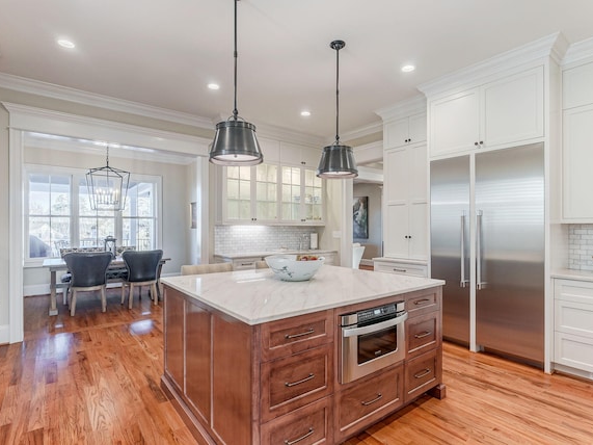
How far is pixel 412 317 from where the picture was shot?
2211 mm

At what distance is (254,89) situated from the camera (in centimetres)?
383

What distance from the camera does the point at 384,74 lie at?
344cm

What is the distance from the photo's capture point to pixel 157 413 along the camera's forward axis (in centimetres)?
222

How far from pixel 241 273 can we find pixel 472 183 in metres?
2.41

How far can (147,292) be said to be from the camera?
6311 mm

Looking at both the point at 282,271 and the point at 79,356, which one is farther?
the point at 79,356

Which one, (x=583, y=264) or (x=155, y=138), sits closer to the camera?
(x=583, y=264)

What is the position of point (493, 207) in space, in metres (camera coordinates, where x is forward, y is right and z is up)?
(3.17, 1.85, 0.14)

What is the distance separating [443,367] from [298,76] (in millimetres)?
3116

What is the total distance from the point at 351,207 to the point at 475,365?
3.10 meters

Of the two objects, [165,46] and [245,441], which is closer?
[245,441]

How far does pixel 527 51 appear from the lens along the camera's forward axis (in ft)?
9.61

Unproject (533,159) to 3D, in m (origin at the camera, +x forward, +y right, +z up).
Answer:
(2.94, 2.06, 0.55)

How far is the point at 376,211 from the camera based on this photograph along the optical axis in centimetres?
942

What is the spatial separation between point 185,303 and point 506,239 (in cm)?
283

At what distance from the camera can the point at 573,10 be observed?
2.43m

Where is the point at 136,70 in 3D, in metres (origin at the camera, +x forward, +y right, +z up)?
(3.31, -1.59, 1.51)

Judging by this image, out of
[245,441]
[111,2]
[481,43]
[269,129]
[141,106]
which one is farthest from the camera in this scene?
[269,129]

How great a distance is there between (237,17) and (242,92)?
139cm

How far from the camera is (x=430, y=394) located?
2456mm

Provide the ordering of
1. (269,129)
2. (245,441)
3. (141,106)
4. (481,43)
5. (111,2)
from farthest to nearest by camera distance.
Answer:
(269,129), (141,106), (481,43), (111,2), (245,441)

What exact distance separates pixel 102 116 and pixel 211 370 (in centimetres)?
363
